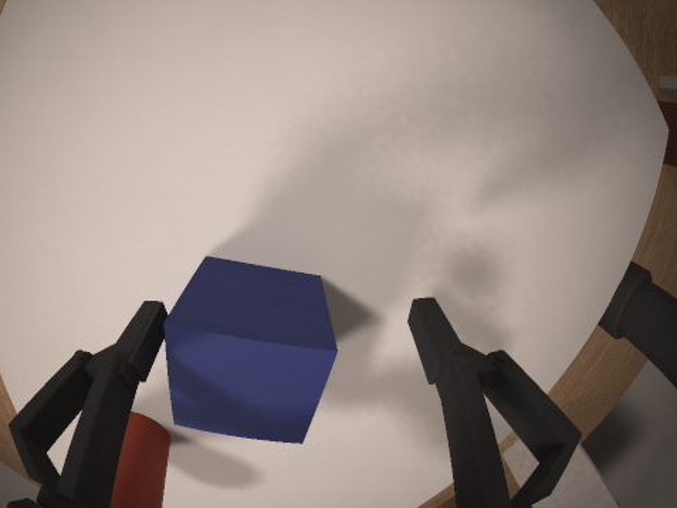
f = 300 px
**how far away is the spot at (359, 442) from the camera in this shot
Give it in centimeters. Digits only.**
23.6

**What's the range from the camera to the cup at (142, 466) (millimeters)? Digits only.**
149

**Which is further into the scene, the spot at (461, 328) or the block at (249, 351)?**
spot at (461, 328)

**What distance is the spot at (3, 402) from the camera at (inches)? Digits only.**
38.0

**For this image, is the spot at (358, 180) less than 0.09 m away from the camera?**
Nope.

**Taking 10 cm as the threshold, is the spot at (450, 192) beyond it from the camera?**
Yep.

